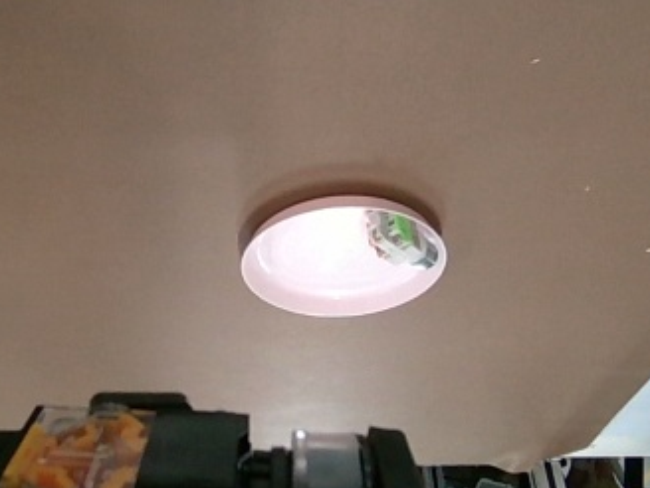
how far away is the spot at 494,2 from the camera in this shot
47.8cm
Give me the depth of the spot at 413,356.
91.6cm
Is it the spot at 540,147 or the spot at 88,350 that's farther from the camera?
The spot at 88,350
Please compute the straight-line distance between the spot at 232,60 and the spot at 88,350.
48.2cm
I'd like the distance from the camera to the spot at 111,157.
57.7cm
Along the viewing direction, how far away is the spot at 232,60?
50.1cm
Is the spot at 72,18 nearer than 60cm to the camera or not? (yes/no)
Yes
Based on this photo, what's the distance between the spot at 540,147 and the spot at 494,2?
15.7cm
